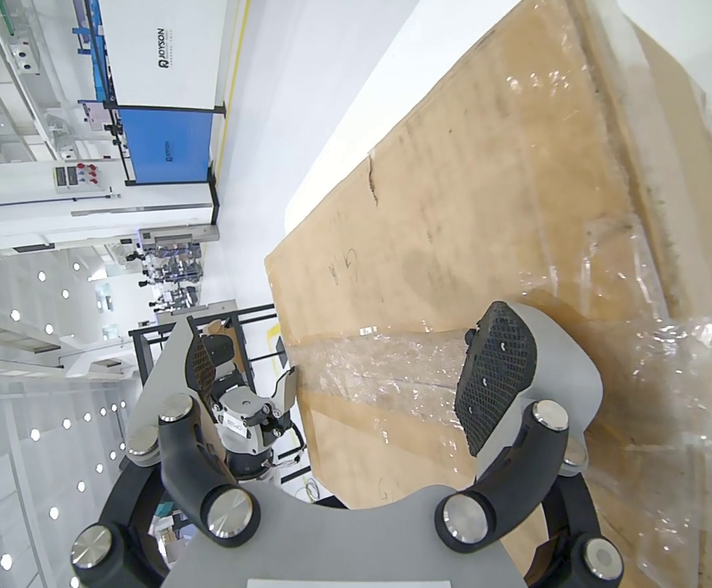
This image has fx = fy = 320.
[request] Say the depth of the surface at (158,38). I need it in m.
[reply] 2.477 metres.
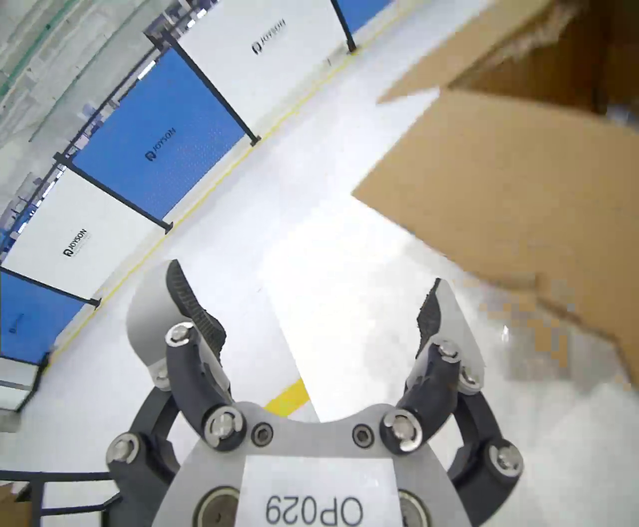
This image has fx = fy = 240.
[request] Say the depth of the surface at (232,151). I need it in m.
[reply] 2.571 metres.
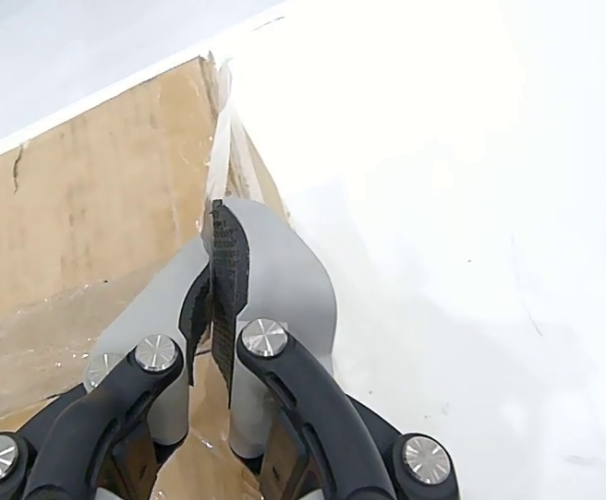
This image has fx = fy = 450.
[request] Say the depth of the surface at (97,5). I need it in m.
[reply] 1.492 metres.
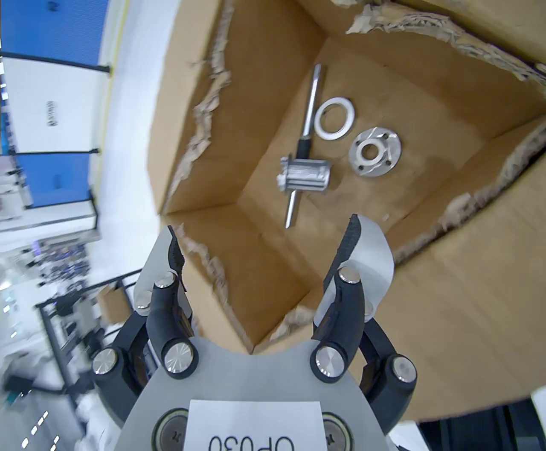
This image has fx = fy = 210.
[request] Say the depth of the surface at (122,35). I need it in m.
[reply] 2.006 metres.
